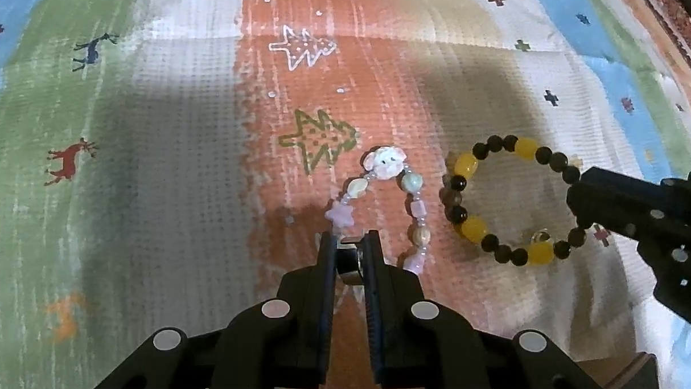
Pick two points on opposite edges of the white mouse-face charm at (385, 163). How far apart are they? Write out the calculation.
True span ≈ 2.2 cm
Opposite edges: (363, 163), (404, 163)
Span in the image = 404 − 363 = 41 px
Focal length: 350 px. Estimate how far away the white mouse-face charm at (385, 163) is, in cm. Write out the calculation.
Depth = focal length × true span / span in the image = 350 × 2.2 / 41 = 18.8 cm
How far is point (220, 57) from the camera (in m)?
0.20
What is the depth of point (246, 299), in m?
0.14
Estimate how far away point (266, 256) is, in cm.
15.2
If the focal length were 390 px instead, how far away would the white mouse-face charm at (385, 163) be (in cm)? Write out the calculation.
Depth = focal length × true span / span in the image = 390 × 2.2 / 41 = 20.9 cm
